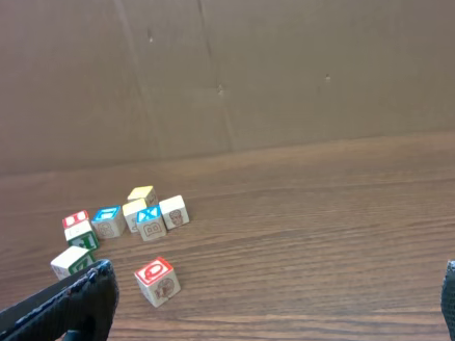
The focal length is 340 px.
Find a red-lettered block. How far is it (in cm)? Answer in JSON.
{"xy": [157, 277], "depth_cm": 33.2}
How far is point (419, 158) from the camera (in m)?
0.524
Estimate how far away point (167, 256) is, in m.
0.405
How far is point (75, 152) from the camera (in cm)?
69.2
